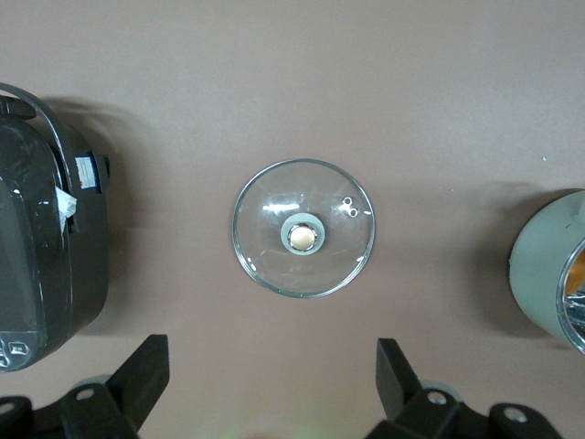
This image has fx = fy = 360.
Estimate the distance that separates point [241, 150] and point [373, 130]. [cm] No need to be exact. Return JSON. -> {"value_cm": 22}
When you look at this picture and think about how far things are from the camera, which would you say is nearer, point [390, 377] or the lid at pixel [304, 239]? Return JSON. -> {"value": "point [390, 377]"}
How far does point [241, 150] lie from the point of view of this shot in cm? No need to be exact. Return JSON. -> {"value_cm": 58}
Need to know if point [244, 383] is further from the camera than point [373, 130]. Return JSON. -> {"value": true}
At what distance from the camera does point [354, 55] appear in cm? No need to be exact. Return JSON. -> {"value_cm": 55}
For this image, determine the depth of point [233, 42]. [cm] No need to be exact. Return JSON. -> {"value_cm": 55}
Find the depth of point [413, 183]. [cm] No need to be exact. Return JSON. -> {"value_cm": 58}
